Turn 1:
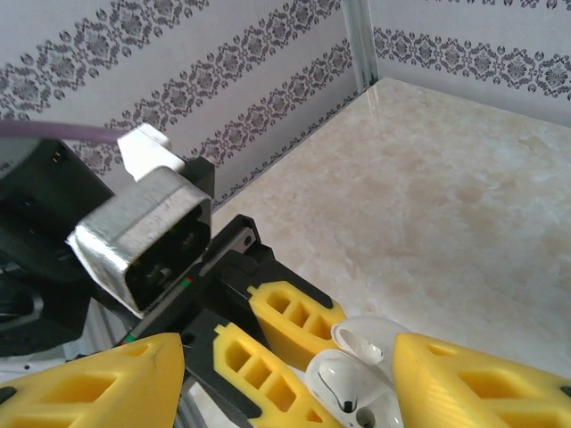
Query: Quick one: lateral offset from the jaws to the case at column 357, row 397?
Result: Roughly 2.6 centimetres right.
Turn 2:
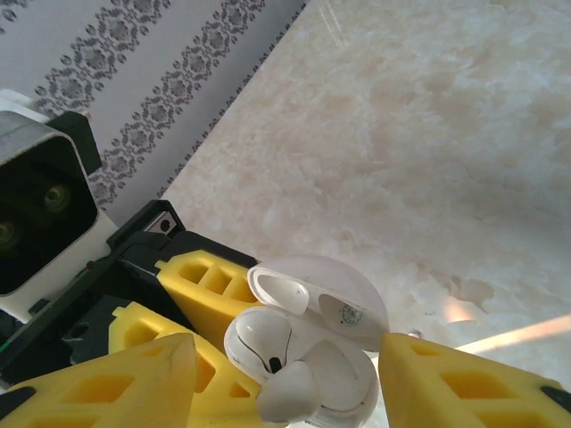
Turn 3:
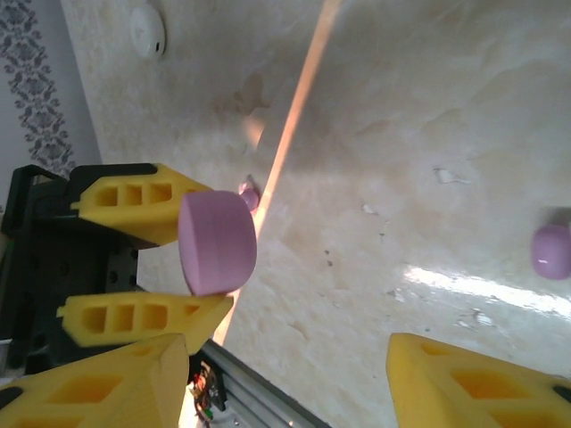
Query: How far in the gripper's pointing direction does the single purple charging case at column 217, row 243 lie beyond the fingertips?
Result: Close to 4.2 centimetres.
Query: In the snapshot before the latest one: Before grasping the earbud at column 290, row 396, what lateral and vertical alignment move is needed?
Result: That's 0.0 centimetres right and 0.5 centimetres down.
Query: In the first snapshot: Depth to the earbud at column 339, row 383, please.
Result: About 13.0 centimetres from the camera.
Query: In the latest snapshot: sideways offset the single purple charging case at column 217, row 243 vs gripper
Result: Should be 2.5 centimetres left.
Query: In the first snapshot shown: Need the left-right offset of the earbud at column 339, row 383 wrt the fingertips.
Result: It's 1.9 centimetres right.
